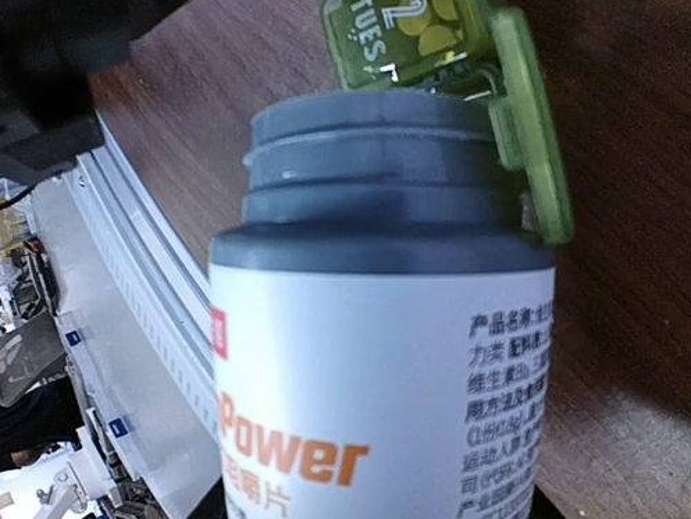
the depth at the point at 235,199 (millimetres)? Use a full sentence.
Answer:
The point at 235,199 appears at a camera distance of 200mm.
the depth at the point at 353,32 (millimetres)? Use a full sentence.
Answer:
The point at 353,32 appears at a camera distance of 99mm.
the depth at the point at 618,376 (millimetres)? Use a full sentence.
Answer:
The point at 618,376 appears at a camera distance of 101mm.
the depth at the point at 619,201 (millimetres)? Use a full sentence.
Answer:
The point at 619,201 appears at a camera distance of 91mm.
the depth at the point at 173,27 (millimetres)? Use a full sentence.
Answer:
The point at 173,27 appears at a camera distance of 203mm.
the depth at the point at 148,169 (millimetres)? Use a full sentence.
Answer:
The point at 148,169 appears at a camera distance of 262mm.
